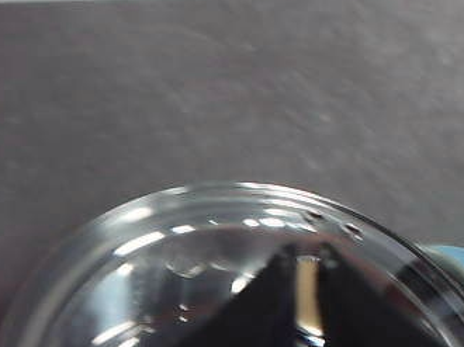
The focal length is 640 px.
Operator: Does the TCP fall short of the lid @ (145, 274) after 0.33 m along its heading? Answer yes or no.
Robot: no
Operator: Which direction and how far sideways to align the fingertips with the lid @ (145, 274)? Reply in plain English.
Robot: Relative to the jaws, the side-to-side position of the lid @ (145, 274) is 0.09 m left.
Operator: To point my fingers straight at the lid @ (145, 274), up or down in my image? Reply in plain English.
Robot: In the wrist camera frame, the gripper points at the lid @ (145, 274) by going down.
